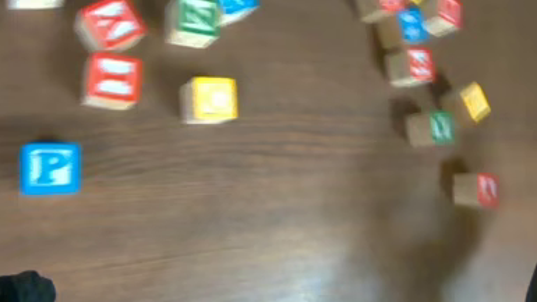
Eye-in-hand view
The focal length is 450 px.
the wooden-sided block seen at (113, 71) - width	3.6 centimetres.
camera range to the blue-faced block seen at (50, 159)	27.4 centimetres.
